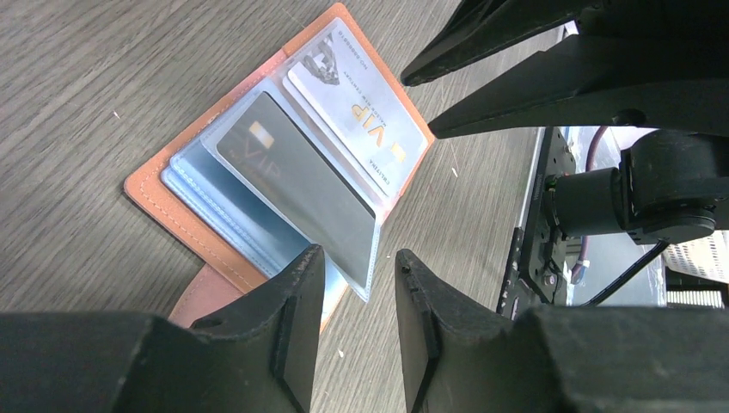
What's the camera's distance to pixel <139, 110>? ~0.138 metres
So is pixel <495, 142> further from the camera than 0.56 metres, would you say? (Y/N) N
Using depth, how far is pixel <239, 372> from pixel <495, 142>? ~0.323 metres
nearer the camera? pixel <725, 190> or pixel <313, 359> Pixel <313, 359>
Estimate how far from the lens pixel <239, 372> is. ~0.052 metres
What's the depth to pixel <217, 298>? ~0.147 metres
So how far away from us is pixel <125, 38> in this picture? ~0.138 metres
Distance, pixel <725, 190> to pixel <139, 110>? ~0.362 metres
